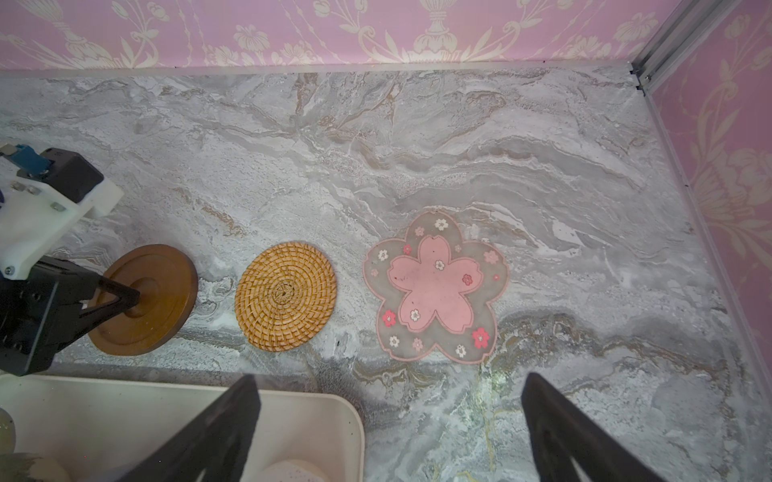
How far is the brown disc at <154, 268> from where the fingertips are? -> roughly 13 inches
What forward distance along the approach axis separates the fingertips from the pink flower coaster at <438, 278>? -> roughly 7 inches
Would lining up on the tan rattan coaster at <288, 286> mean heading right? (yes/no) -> no
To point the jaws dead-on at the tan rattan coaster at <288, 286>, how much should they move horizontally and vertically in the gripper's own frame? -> 4 inches left and 4 inches down
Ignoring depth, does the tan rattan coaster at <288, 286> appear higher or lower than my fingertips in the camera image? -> higher
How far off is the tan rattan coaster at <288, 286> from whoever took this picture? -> roughly 11 inches
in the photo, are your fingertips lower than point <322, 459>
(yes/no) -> no
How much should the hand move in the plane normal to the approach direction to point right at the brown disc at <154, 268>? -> 10 inches left and 3 inches down
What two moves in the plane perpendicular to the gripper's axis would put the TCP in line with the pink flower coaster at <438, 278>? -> 2 inches right and 3 inches down
